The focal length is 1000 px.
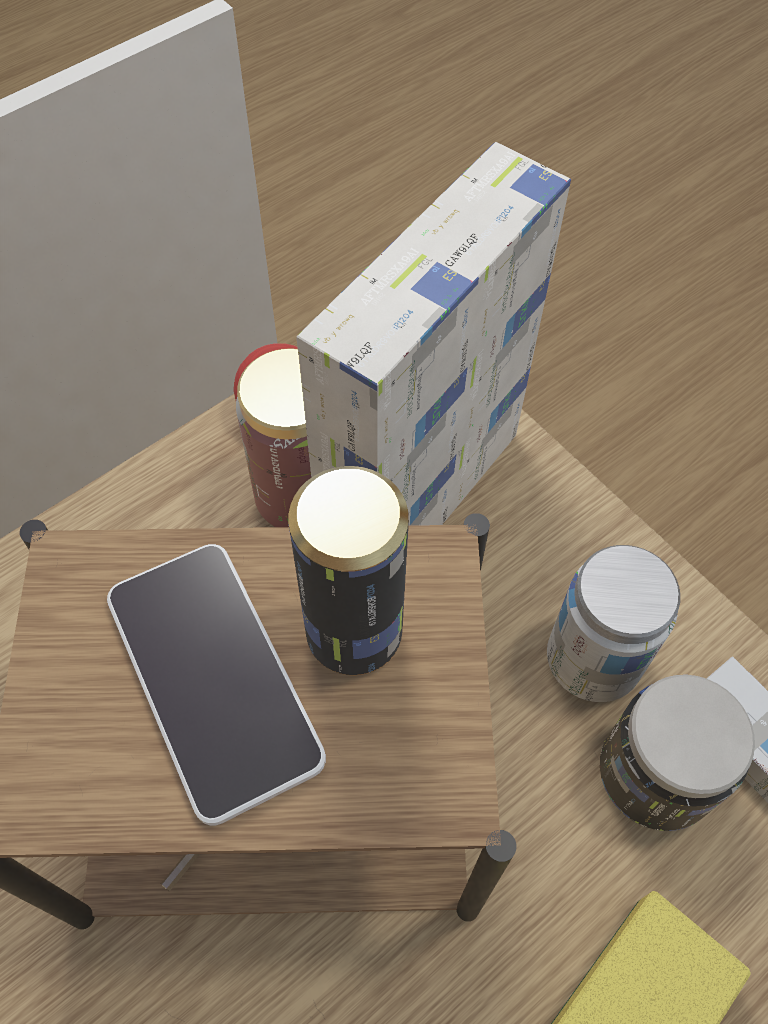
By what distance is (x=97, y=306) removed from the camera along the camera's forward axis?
1067 millimetres

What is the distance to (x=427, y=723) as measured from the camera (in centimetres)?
52.7

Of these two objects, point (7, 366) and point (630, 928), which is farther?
point (7, 366)

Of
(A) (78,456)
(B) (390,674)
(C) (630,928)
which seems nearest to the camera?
(B) (390,674)

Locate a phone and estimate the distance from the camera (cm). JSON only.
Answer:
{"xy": [215, 684], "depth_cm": 52.8}

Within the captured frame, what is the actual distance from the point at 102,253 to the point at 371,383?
1.919ft

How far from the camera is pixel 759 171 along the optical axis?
210.8cm

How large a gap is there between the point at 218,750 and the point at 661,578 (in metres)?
0.320

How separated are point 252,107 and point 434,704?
1.966 m

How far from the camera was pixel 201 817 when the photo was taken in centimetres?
49.4

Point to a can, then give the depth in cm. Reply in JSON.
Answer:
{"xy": [350, 566], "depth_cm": 42.6}

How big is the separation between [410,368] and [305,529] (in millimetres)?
172

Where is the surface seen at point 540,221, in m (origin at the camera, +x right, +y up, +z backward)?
(0.097, 0.180, -0.619)

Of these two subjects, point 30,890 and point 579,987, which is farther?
point 579,987

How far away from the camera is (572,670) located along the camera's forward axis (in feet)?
2.355

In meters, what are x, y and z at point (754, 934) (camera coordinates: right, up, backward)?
(0.249, -0.284, -0.671)

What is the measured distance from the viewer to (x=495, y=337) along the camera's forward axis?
0.670 m

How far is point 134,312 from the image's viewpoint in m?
1.111

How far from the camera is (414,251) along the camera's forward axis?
0.591m
